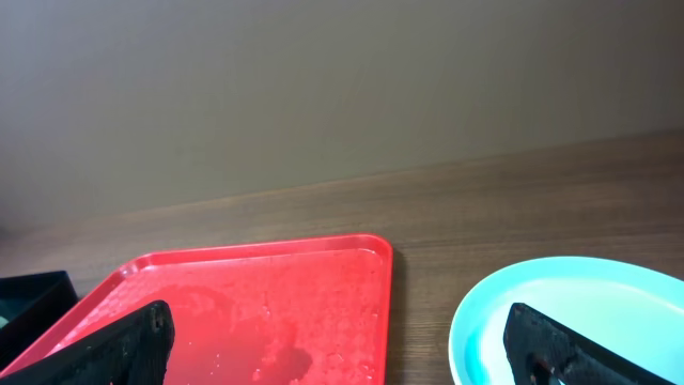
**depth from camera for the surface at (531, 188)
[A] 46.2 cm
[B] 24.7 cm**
A

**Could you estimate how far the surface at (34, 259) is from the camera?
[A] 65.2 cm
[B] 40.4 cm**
A

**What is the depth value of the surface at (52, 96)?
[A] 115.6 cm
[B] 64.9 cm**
B

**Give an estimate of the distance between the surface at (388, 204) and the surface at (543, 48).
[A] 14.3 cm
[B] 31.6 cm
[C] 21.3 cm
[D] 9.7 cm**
B

